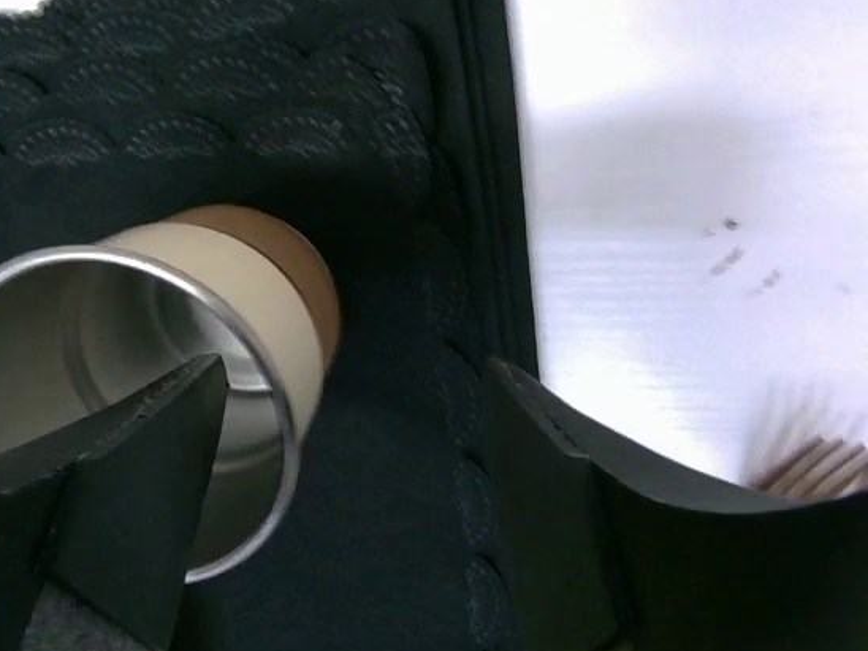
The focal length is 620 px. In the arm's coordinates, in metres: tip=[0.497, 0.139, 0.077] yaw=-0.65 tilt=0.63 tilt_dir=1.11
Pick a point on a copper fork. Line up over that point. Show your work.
Copper fork: pixel (824, 468)
Going straight down, the gripper lands at: (379, 313)
Offset right in the picture ≈ 0.145 m
Offset up in the picture ≈ -0.050 m
Picture right, in the arm's axes = (cos(yaw), sin(yaw)) = (cos(-0.65), sin(-0.65)) = (0.796, -0.605)
Picture up, in the arm's axes = (-sin(yaw), cos(yaw)) = (0.605, 0.796)
Move = offset right · picture right + offset up · picture up = 0.145 · (0.796, -0.605) + (-0.050) · (0.605, 0.796) = (0.085, -0.128) m
New position = tip + move = (0.497, 0.139) + (0.085, -0.128) = (0.582, 0.011) m
Distance to move = √(0.085² + (-0.128)²) = 0.154 m
Lined up before moving (within 0.02 m)? 0.154 ≥ 0.02, so no
